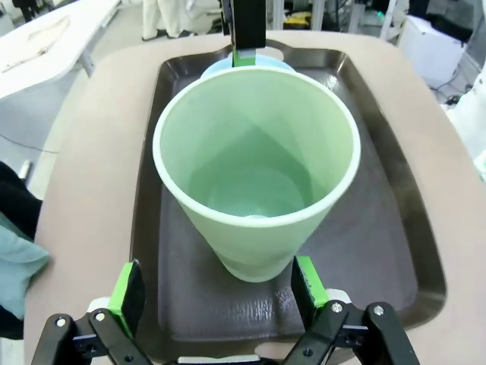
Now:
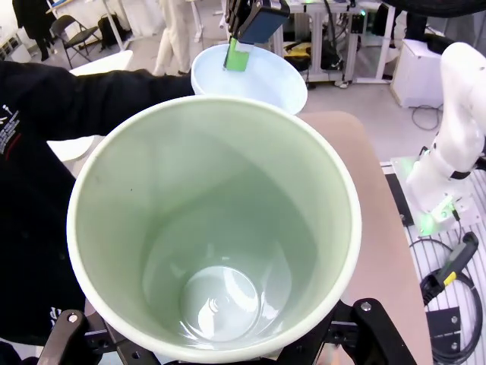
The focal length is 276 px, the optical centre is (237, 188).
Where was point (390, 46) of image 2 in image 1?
[391, 25]
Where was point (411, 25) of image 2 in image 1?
[415, 3]
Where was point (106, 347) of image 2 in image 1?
on the gripper
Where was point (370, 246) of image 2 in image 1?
[445, 173]
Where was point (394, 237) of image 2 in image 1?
[465, 166]
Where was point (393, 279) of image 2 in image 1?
[475, 215]
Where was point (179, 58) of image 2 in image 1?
[167, 21]
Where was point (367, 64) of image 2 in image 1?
hidden
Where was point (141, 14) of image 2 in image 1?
out of view
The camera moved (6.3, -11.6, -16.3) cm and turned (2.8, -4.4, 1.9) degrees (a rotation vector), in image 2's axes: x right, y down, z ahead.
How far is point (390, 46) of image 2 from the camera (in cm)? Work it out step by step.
In image 1: (391, 25)
Lens distortion: too large to triangulate
Estimated depth ~ 205.8 cm
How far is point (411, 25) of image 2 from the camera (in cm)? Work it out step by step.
In image 1: (415, 3)
Lens distortion: too large to triangulate
Estimated depth ~ 160.0 cm
